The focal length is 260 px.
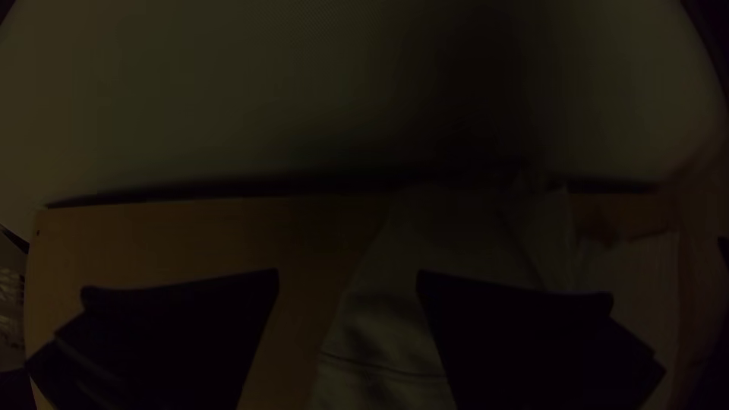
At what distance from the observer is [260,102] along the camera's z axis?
0.126 m

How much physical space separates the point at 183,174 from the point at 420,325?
188mm

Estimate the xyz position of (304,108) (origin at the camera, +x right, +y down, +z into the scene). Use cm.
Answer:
(-2.4, -5.4, 13.4)

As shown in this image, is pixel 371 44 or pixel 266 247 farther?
pixel 266 247

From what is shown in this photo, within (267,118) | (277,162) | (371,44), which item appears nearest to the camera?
(371,44)

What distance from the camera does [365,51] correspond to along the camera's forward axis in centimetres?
10.6

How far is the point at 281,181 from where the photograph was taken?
178 millimetres

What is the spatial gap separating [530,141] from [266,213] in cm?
20.2

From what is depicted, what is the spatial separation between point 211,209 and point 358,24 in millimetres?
138

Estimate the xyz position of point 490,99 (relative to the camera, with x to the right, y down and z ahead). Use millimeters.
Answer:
(88, -67, 134)

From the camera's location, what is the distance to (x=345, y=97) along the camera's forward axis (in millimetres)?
131

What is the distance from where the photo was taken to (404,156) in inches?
6.94

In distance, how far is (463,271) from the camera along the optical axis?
5.81 inches

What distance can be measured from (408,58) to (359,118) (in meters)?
0.047

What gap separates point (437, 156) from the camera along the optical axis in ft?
0.583

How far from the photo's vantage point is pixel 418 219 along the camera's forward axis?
0.161 m

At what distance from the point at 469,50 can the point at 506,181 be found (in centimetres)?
11.6

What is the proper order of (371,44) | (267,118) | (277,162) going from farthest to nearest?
(277,162) → (267,118) → (371,44)

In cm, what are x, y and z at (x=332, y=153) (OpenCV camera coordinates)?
(-1.0, -3.5, 16.8)

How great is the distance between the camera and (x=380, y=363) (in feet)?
0.400

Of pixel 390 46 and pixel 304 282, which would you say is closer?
pixel 390 46

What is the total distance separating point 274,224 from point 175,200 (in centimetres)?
7.8
